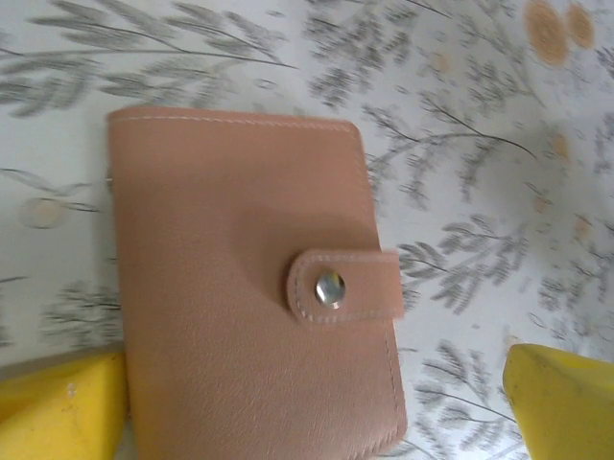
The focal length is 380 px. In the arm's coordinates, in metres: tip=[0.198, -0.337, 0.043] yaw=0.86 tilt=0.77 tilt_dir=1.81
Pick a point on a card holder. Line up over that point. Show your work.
Card holder: pixel (241, 288)
Where the gripper would land: (305, 363)
Error right in the image ≈ -0.017 m
Error up in the image ≈ 0.020 m
Image right, in the arm's axes = (cos(yaw), sin(yaw)) = (cos(0.86), sin(0.86)) = (0.652, 0.758)
Image up, in the arm's axes = (-sin(yaw), cos(yaw)) = (-0.758, 0.652)
Move = error right * image right + error up * image up = -0.017 * (0.652, 0.758) + 0.020 * (-0.758, 0.652) = (-0.026, 0.000) m
New position = tip + move = (0.198, -0.337) + (-0.026, 0.000) = (0.172, -0.337) m
Distance to move = sqrt((-0.026)^2 + 0.000^2) = 0.026 m
Lined up before the move (within 0.02 m)? 0.026 >= 0.02, so no
